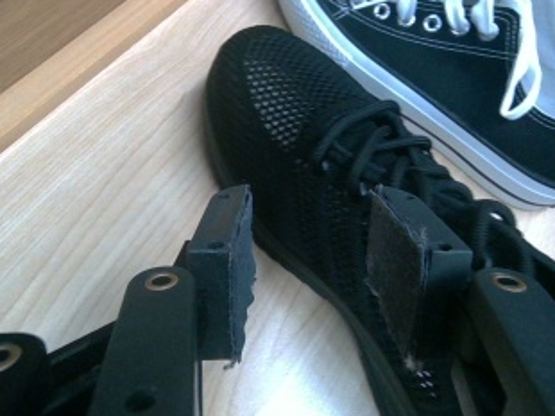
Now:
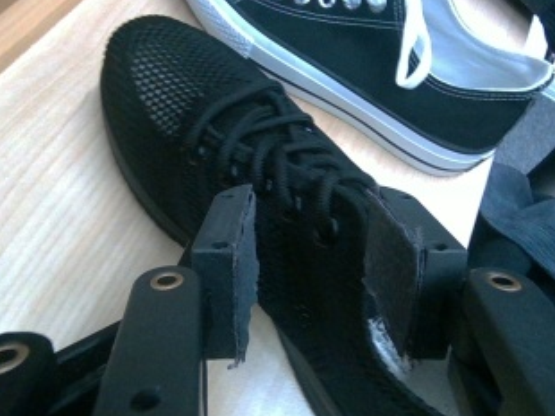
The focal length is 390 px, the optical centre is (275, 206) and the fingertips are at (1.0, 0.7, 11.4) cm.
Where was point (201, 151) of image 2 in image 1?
[325, 166]
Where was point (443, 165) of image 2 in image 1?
[531, 199]
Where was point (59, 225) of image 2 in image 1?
[152, 222]
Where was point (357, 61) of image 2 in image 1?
[458, 88]
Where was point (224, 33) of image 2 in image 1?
[321, 47]
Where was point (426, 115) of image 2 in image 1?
[526, 148]
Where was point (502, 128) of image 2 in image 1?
out of view
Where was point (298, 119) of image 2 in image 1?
[417, 142]
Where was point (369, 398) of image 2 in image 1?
out of view
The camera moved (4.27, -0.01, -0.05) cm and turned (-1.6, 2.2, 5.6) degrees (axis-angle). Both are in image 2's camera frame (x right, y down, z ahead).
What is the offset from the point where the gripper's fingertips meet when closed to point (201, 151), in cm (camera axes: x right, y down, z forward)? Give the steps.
In image 1: (325, 166)
Lens distortion: small
With the camera's turn undone = (325, 166) rotated by (1.6, -2.2, -5.6) degrees = (305, 151)
Disparity in x = 305 - 201 = 104 px
Pixels from centre = 305 - 275 = 30 px
Depth = (focal length · move right - pixels from centre · move ahead) / disparity = (390 · 4.27 - 30 · (-0.05)) / 104 = (1665.3 - (-1.5)) / 104 = 1666.8 / 104 = 16.0 cm
Right of the camera = (x - centre x) · depth / focal length = (201 - 275) · 16.0 / 390 = -3.0 cm
Down from the camera = (y - centre y) · depth / focal length = (151 - 206) · 16.0 / 390 = -2.3 cm
Offset = (right, down, depth) - fingertips = (-3.0, -2.3, 16.0) - (1.0, 0.7, 11.4) = (-4.0, -3.0, 4.6) cm
If I closed now, would that point be between the fingertips? no
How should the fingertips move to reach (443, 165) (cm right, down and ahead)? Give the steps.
In image 1: (531, 199)
Lens distortion: small
With the camera's turn undone = (531, 199) rotated by (1.6, -2.2, -5.6) degrees = (508, 165)
Disparity in x = 508 - 443 = 65 px
Pixels from centre = 508 - 275 = 233 px
Depth = (focal length · move right - pixels from centre · move ahead) / disparity = (390 · 4.27 - 233 · (-0.05)) / 65 = (1665.3 - (-11.65)) / 65 = 1676.95 / 65 = 25.8 cm
Right of the camera = (x - centre x) · depth / focal length = (443 - 275) · 25.8 / 390 = 11.1 cm
Down from the camera = (y - centre y) · depth / focal length = (165 - 206) · 25.8 / 390 = -2.7 cm
Offset = (right, down, depth) - fingertips = (11.1, -2.7, 25.8) - (1.0, 0.7, 11.4) = (10.1, -3.4, 14.4) cm
If I closed now, would that point be between the fingertips? no
